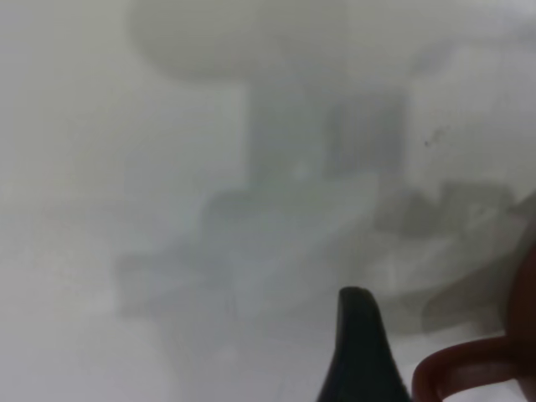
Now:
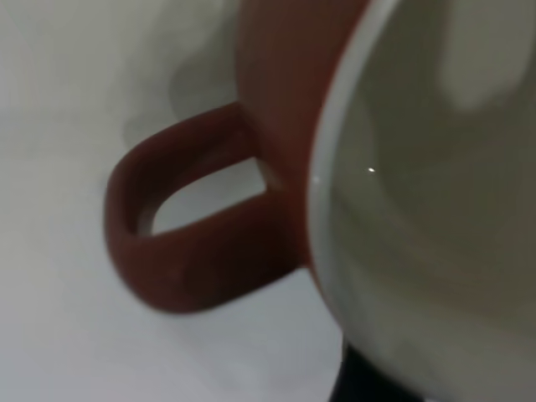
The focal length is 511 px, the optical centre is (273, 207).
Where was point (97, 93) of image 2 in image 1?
[369, 279]
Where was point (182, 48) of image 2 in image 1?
[446, 255]
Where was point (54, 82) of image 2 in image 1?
[340, 266]
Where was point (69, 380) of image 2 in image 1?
out of view
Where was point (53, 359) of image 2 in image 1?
out of view
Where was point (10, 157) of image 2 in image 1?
[282, 319]
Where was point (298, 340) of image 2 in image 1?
out of view
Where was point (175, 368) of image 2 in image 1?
out of view
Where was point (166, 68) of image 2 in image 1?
[428, 268]
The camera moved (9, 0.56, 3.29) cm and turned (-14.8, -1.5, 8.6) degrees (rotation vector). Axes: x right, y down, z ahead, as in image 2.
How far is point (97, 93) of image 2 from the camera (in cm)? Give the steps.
Same point in image 1: (369, 279)
Lens distortion: small
Without the rotation = (369, 279) rotated by (14.8, 1.5, -8.6) degrees = (383, 130)
Disparity in x = 383 - 97 = 286 px
Pixels from centre = 383 - 273 = 110 px
Depth = (focal length × move right - pixels from centre × move ahead) / disparity = (511 × 9 - 110 × 3.29) / 286 = (4599 - 361.9) / 286 = 4237.1 / 286 = 14.8 cm
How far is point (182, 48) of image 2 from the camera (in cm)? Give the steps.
Same point in image 1: (446, 255)
Lens distortion: small
Without the rotation = (446, 255) rotated by (14.8, 1.5, -8.6) degrees = (459, 94)
Disparity in x = 459 - 182 = 277 px
Pixels from centre = 459 - 273 = 186 px
Depth = (focal length × move right - pixels from centre × move ahead) / disparity = (511 × 9 - 186 × 3.29) / 277 = (4599 - 611.94) / 277 = 3987.06 / 277 = 14.4 cm
